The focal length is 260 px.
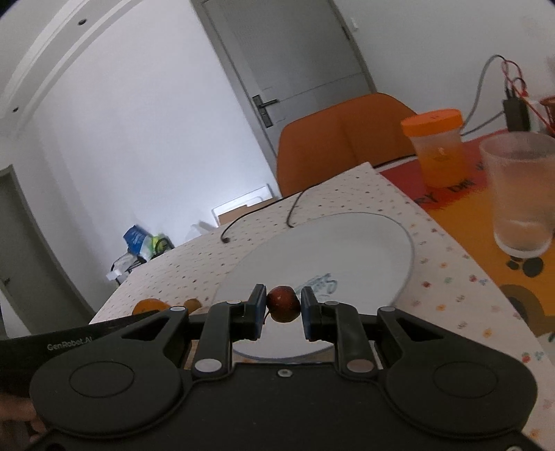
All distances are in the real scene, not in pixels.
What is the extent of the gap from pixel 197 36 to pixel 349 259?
1877 millimetres

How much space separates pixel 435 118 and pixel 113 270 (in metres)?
2.34

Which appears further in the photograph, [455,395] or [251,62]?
[251,62]

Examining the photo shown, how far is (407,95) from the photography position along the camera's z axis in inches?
45.02

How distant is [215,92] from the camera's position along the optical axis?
1541 mm

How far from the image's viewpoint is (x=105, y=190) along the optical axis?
5.929 feet

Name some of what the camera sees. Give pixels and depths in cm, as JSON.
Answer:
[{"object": "plate", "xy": [347, 243], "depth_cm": 29.8}, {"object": "small dark red fruit", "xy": [283, 304], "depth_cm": 11.7}]

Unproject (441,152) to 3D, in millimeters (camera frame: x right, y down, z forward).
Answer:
(226, -113, 317)

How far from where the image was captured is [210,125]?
5.362 ft

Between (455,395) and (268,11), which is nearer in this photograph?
(455,395)

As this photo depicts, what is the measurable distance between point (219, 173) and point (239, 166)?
0.15m

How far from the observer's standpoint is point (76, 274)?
7.081 feet

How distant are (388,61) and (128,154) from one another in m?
1.92

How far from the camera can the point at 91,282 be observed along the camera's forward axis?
220.3cm

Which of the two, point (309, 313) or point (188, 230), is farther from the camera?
point (188, 230)

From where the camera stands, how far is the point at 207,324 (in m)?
0.08

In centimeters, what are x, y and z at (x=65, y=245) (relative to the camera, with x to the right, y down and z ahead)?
(-234.6, 16.5, 201.4)

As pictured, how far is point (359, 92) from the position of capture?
4.984 feet
